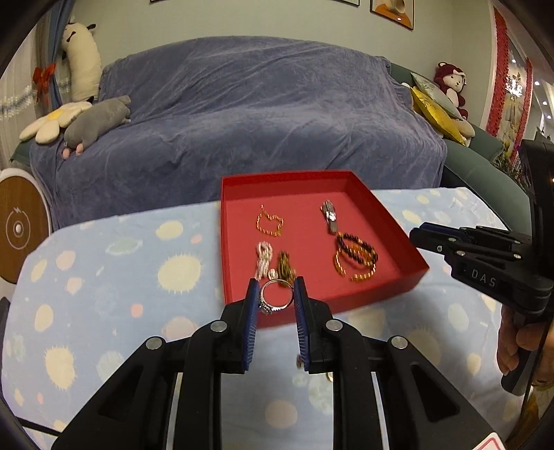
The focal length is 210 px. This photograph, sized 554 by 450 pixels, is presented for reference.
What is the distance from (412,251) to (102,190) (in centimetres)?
103.7

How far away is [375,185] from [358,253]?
73.7 cm

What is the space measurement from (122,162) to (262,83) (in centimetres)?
80.4

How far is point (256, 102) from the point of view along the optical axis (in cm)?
95.2

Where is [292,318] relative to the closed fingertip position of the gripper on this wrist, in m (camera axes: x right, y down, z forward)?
(0.015, 0.053, 0.077)

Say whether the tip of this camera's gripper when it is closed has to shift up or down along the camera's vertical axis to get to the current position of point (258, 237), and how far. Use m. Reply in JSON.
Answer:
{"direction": "up", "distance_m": 0.027}

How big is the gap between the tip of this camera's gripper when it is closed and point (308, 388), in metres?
0.124

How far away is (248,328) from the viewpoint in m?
0.080

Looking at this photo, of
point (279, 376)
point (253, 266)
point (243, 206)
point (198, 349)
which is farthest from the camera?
point (243, 206)

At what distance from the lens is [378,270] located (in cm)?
27.5

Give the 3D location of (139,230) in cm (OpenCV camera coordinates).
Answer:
(-23.6, -0.3, 31.0)

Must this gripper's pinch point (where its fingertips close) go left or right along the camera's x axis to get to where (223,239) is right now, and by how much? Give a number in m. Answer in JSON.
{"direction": "left", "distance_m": 0.065}

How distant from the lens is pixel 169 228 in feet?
1.042

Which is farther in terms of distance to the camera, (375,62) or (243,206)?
(375,62)

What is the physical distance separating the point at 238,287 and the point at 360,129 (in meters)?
0.897

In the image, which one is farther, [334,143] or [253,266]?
[334,143]

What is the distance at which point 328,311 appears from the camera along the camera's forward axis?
92 millimetres

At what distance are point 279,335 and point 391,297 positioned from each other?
0.151 meters

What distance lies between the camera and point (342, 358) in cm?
6.2

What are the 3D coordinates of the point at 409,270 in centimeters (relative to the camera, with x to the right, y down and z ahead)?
(18.1, 5.2, 25.5)

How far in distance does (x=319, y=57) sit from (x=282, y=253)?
1.381 metres

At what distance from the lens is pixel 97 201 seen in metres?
0.682

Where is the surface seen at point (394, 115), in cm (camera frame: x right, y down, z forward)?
(69.9, -70.9, 101.9)

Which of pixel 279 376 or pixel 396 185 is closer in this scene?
pixel 279 376

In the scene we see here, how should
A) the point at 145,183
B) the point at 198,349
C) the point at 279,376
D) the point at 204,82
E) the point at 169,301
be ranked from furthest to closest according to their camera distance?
the point at 204,82 → the point at 145,183 → the point at 169,301 → the point at 279,376 → the point at 198,349

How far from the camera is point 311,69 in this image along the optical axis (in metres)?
0.994

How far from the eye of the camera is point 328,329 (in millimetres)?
76
